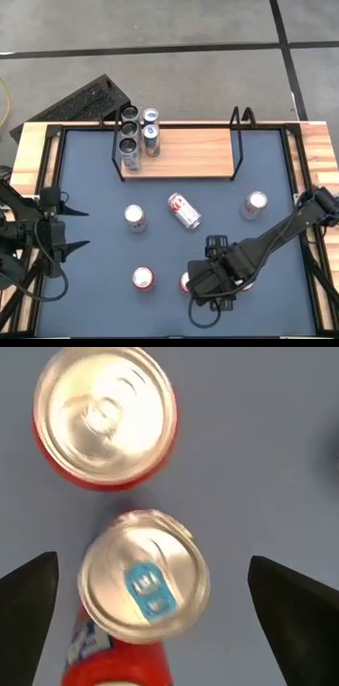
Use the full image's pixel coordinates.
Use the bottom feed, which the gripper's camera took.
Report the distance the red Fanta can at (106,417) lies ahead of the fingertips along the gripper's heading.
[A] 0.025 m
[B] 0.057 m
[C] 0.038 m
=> C
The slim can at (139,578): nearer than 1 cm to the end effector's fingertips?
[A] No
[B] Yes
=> A
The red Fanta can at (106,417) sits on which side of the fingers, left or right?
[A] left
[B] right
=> A
